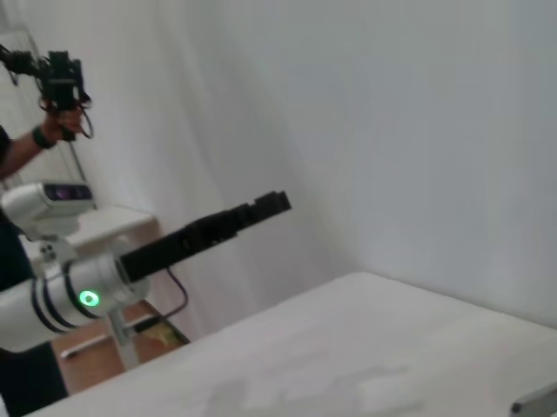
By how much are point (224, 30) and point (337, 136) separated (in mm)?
335

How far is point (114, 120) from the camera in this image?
1.771 m

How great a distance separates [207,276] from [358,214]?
2.667ft

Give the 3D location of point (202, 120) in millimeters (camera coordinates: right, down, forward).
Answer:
(-184, -201, 1183)

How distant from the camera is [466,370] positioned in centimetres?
55.6

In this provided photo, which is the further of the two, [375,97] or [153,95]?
[153,95]

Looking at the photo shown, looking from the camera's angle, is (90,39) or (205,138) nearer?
(205,138)

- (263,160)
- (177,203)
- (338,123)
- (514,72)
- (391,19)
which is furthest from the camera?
(177,203)

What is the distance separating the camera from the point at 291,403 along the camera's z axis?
1.935 ft

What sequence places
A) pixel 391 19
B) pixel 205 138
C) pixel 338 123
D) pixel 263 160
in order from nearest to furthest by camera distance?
1. pixel 391 19
2. pixel 338 123
3. pixel 263 160
4. pixel 205 138

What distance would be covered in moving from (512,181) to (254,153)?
56.4cm

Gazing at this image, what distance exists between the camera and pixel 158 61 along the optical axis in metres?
1.275

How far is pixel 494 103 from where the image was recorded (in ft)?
1.773

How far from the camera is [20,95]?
251.1 cm

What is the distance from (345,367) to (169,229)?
1.164m

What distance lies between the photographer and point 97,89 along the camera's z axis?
180.2 centimetres

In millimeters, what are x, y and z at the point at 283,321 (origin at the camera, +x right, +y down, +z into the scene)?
(-2, 166, 783)

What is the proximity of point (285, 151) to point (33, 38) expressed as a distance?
75.84 inches

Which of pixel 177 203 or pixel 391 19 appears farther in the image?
pixel 177 203

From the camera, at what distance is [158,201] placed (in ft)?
5.498

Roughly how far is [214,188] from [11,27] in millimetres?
1796

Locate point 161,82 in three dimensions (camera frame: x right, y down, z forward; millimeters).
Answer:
(-303, -314, 1306)

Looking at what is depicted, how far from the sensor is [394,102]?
660 mm
